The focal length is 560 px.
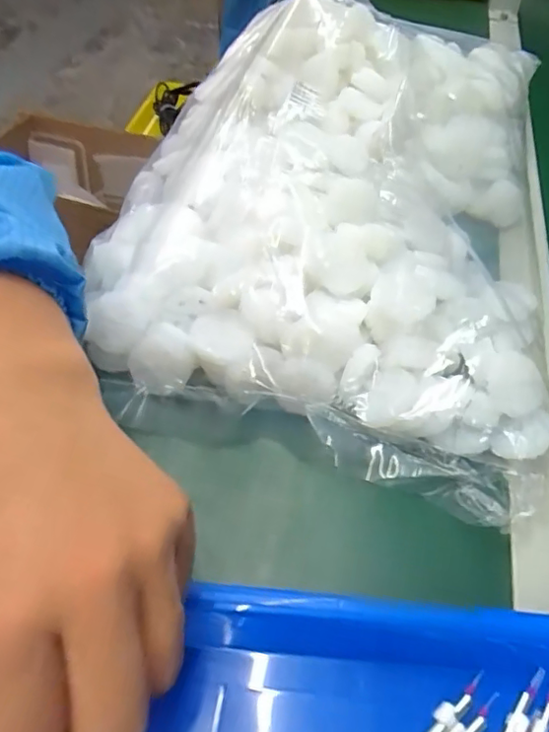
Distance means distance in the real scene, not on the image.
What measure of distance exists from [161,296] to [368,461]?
156 millimetres

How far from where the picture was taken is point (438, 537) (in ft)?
0.976

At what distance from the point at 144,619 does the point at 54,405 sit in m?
0.086

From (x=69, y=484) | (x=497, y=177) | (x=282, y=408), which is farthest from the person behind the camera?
(x=497, y=177)

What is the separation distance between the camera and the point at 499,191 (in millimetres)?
446

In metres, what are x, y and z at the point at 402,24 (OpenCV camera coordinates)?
(0.120, -0.320, 0.493)

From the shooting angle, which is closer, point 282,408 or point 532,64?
point 282,408

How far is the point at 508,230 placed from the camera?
0.443 meters

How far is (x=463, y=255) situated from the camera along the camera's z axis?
38.4 centimetres

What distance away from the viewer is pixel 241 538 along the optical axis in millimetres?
306

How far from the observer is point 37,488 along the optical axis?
7.94 inches

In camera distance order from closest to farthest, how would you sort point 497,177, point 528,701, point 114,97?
point 528,701 < point 497,177 < point 114,97

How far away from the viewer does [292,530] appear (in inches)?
12.01

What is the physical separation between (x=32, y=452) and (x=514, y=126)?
1.471 ft

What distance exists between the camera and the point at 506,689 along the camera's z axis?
246mm

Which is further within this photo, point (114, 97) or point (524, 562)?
point (114, 97)

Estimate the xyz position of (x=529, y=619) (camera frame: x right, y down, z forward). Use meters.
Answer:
(0.111, 0.110, 0.243)

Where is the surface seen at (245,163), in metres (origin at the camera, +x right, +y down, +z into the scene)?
(-0.019, -0.140, 0.381)

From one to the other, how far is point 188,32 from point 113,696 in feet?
7.389

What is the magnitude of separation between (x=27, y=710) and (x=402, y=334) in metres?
0.239

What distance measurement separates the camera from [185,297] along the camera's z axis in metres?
0.349

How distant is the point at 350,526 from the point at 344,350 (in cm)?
9.6
